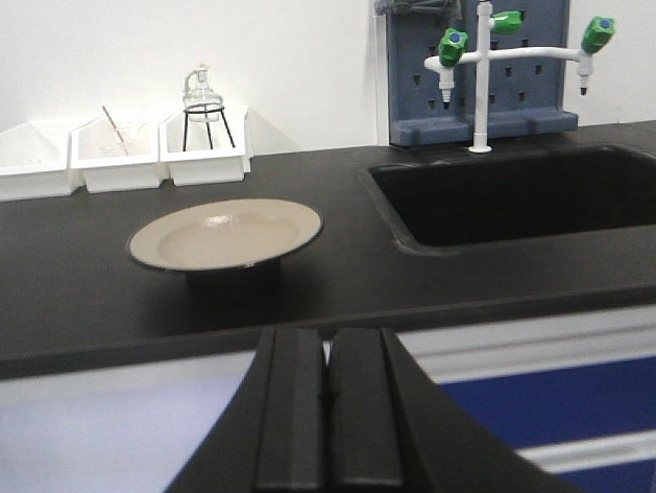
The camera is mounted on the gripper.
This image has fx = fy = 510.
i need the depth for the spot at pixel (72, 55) 1.071 m.
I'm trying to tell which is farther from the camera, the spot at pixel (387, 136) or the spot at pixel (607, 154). The spot at pixel (387, 136).
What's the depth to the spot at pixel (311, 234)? 0.584 m.
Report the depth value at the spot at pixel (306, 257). 0.636 m.
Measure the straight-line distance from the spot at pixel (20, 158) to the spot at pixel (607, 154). 1.154 m.
